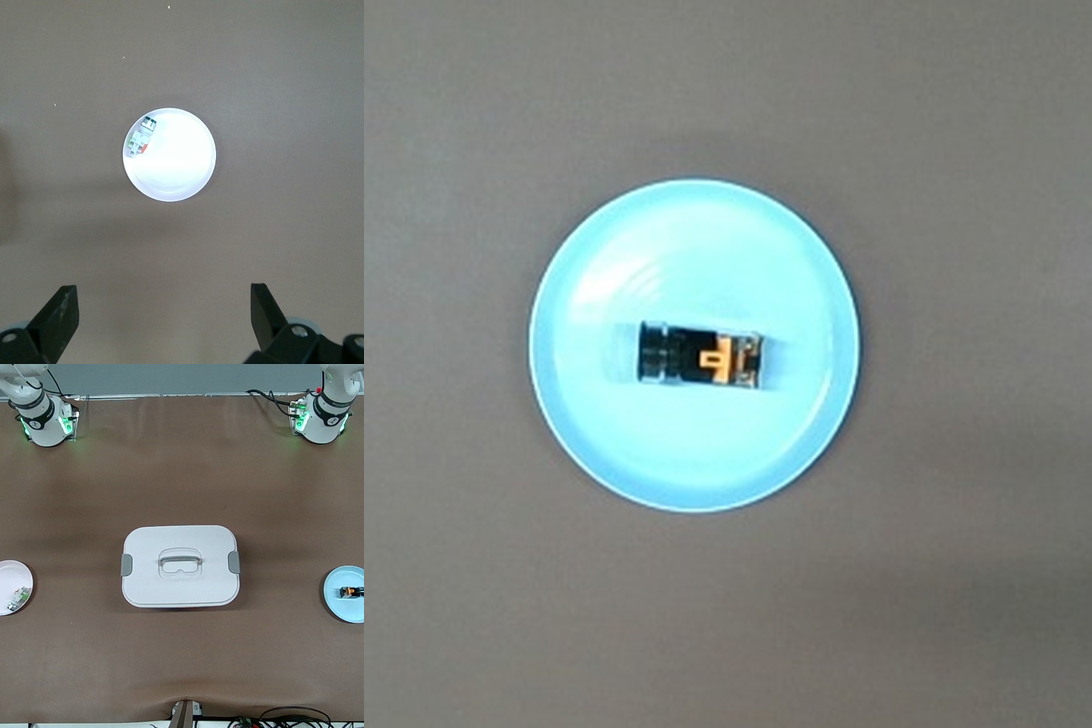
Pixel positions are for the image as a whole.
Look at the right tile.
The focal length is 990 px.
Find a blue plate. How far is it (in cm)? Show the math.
Position in the image: (797, 401)
Edges: (693, 182), (693, 513)
Size in pixels = 513 - 182 = 331 px
Real size ≈ 18.6 cm
Distance = focal length * real size / size in pixels = 990 * 18.6 / 331 = 55.6 cm
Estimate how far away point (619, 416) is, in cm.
57.5
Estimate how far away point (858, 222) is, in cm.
56.2
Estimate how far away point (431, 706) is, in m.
0.60
